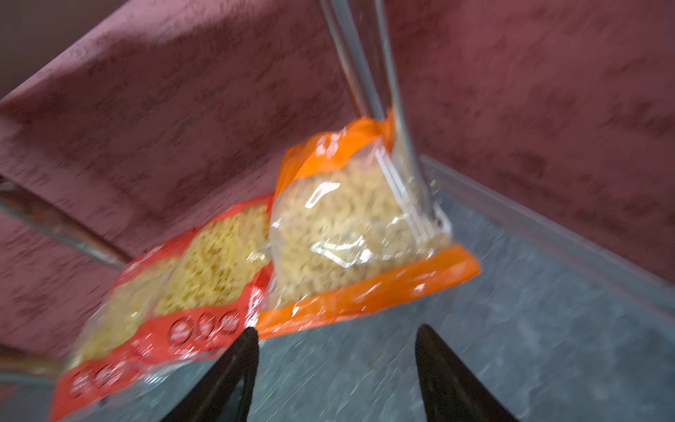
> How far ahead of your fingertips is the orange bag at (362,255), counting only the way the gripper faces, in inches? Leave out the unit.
4.1
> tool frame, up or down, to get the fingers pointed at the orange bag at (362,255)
down
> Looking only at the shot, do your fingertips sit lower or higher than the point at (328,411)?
higher
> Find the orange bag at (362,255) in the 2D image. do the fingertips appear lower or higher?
lower
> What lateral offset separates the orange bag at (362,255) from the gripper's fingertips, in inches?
1.1 to the right
